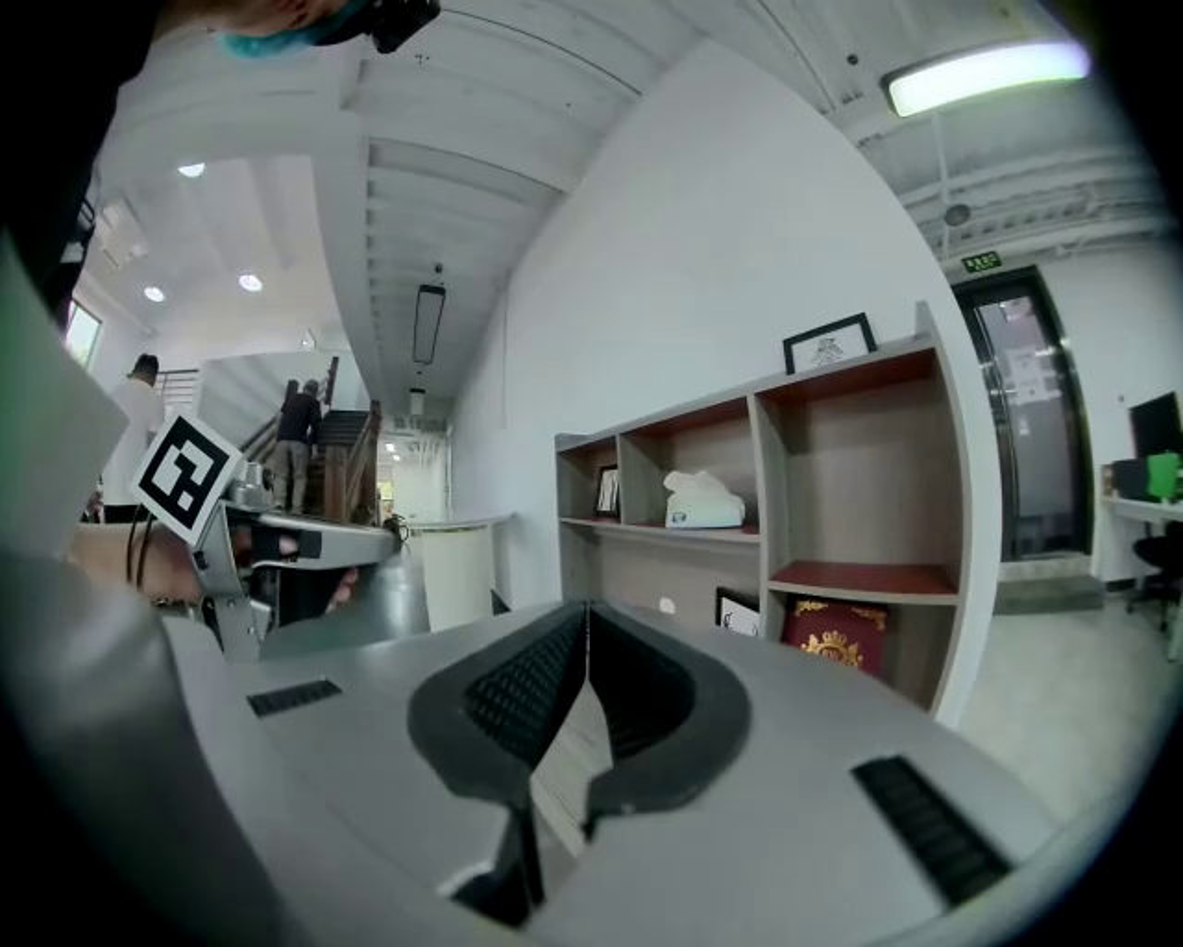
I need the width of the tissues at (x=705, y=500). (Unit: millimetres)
My estimate is 129 mm.
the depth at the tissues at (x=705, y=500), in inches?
Around 18.0 in.
